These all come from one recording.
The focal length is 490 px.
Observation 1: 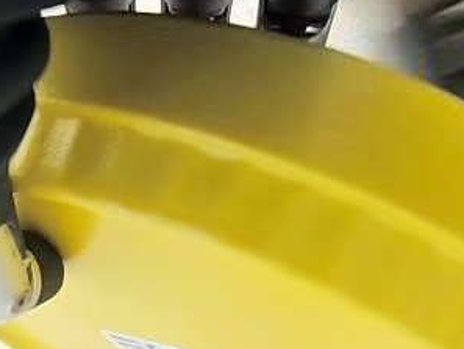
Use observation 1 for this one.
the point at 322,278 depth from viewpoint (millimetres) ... 86
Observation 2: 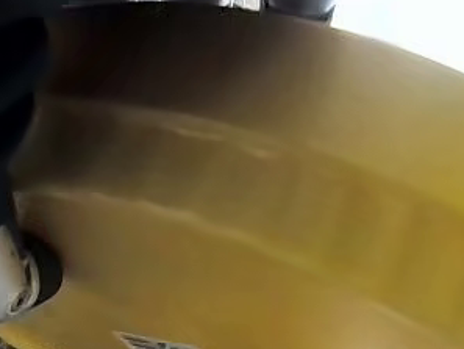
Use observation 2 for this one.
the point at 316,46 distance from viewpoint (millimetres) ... 83
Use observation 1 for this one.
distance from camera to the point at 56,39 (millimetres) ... 98
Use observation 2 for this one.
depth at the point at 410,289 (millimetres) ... 80
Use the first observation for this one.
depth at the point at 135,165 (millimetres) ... 89
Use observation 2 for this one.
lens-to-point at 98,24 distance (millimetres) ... 86
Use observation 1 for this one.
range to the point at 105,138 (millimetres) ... 91
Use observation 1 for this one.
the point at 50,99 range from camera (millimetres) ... 93
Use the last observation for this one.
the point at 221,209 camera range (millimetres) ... 73
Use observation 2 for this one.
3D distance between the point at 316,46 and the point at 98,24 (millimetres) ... 37
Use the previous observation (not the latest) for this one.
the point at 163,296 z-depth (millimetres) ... 148
